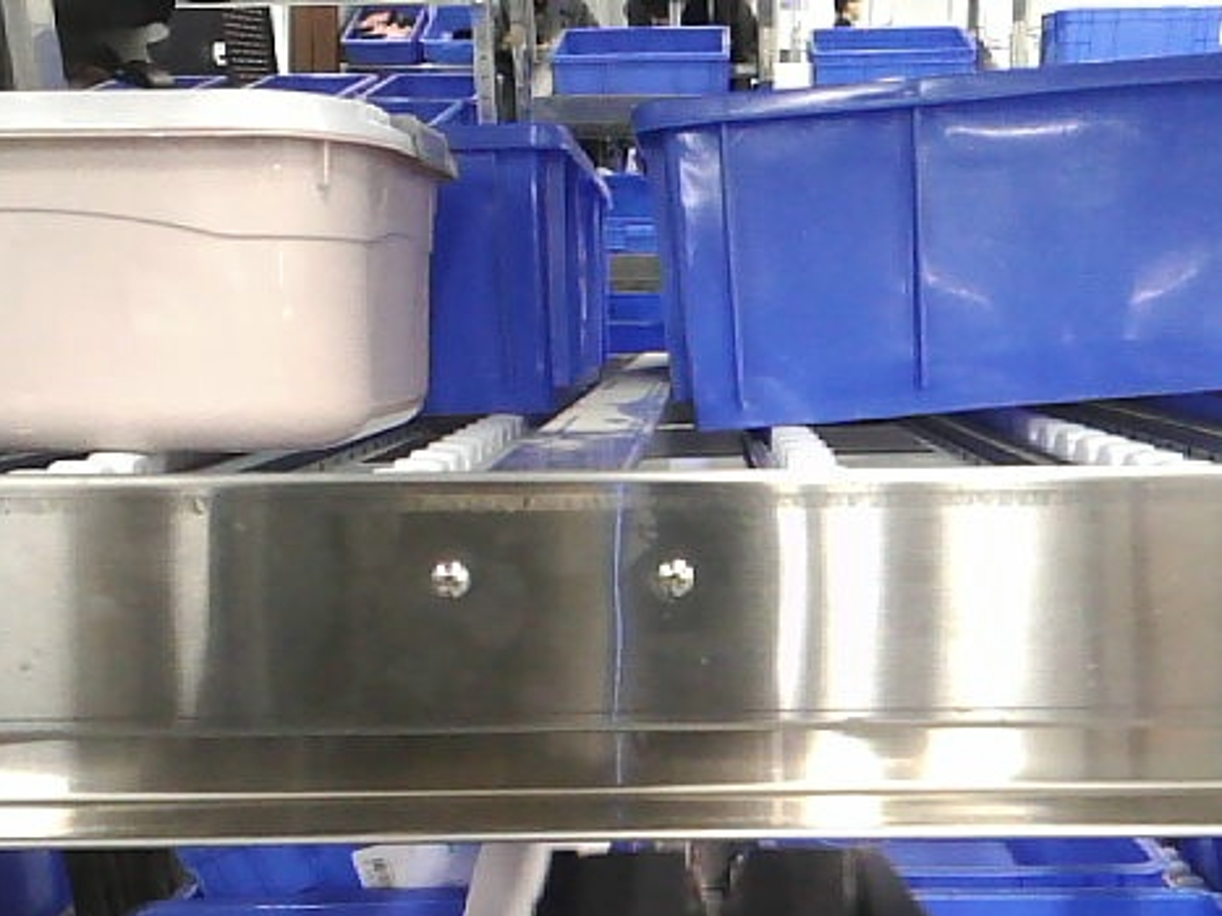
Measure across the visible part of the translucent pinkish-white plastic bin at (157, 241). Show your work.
True size ≈ 15.3 cm
Edges: (155, 92), (160, 450)
Apparent size = √((160 − 155)² + (450 − 92)²) = 358 px
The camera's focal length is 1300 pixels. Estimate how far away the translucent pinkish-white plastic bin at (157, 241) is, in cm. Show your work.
Depth = focal length × true size / apparent size = 1300 × 15.3 / 358 = 55.6 cm
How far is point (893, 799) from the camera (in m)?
0.35
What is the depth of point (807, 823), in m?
0.35
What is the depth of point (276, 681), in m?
0.34
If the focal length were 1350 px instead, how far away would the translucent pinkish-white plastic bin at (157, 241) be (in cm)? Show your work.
Depth = focal length × true size / apparent size = 1350 × 15.3 / 358 = 57.7 cm
